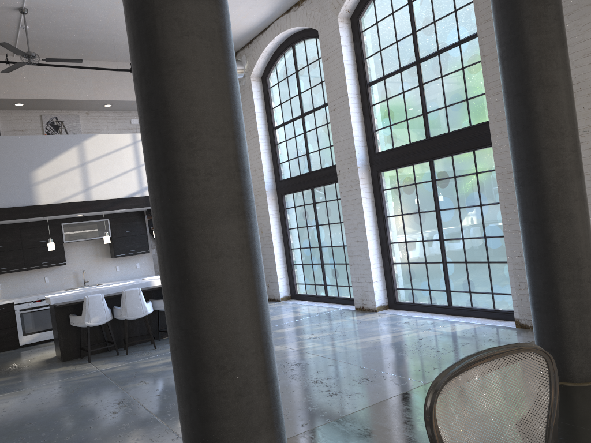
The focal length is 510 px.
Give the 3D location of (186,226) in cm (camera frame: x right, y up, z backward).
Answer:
(-51, 1, -239)

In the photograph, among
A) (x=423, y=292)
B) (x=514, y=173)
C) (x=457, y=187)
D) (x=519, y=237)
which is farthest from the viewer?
(x=423, y=292)

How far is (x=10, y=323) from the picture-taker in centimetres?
915

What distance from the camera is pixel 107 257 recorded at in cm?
1074

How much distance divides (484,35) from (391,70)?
1922 millimetres

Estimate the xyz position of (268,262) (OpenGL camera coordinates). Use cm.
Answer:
(-59, -70, -1097)

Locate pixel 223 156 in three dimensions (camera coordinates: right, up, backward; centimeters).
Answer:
(-34, 35, -244)

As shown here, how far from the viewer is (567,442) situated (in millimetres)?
3152

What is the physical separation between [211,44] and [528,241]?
311cm

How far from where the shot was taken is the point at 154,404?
16.3 ft

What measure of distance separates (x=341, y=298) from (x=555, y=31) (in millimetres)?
6119

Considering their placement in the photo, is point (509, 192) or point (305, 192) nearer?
point (509, 192)

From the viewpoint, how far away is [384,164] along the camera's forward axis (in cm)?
799

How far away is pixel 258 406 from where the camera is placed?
245 centimetres

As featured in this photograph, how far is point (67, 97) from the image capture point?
10.1 meters

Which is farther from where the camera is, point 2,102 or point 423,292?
point 2,102

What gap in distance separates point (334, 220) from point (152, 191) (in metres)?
7.00

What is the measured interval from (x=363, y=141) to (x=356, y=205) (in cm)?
104

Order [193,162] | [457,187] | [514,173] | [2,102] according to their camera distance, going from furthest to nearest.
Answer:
[2,102]
[457,187]
[514,173]
[193,162]

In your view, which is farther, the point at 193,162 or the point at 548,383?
the point at 193,162

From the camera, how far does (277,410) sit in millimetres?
2557

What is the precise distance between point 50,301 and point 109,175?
7.59ft

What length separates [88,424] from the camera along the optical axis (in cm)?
465
